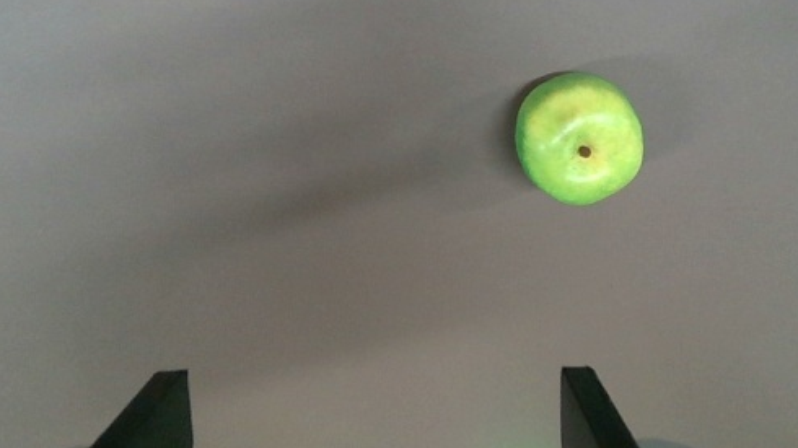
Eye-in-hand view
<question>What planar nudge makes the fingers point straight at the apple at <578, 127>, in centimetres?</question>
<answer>10.9 right, then 4.8 up</answer>
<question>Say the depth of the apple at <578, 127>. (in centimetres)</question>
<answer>37.7</answer>
